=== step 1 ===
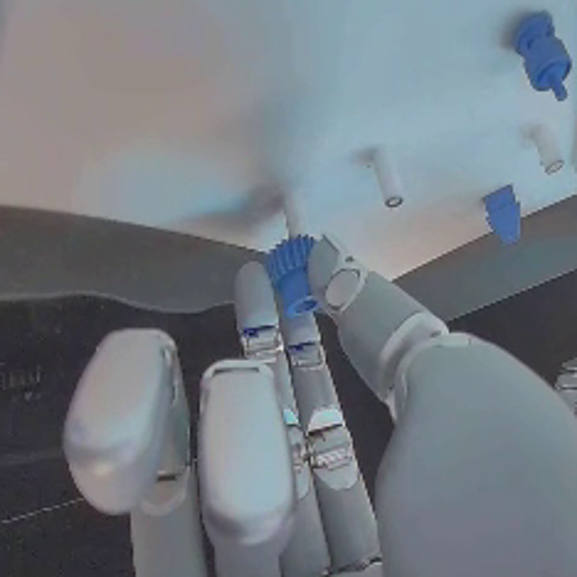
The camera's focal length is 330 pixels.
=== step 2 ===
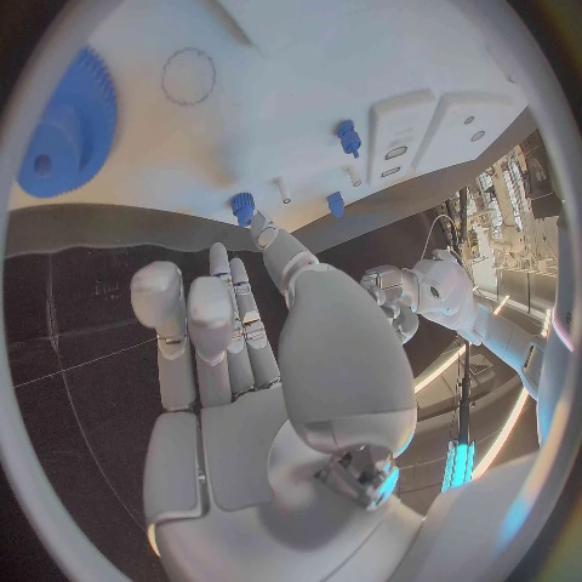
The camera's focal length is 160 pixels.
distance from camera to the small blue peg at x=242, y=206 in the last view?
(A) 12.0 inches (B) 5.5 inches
B
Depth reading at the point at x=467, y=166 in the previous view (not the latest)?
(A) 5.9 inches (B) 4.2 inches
A
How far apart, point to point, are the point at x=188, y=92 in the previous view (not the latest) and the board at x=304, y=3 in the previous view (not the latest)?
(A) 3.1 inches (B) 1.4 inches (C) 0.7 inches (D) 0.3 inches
B
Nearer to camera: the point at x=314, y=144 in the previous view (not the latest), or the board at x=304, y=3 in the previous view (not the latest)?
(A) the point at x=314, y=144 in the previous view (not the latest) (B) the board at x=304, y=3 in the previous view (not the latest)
B
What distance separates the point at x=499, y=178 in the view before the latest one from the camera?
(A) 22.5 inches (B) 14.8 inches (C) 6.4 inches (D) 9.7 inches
C
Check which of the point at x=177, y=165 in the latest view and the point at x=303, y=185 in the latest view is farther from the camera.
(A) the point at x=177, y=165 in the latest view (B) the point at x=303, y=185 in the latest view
B
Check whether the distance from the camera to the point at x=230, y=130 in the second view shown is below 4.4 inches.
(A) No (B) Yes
B
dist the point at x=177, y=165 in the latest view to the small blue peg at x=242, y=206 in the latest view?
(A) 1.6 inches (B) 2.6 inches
B
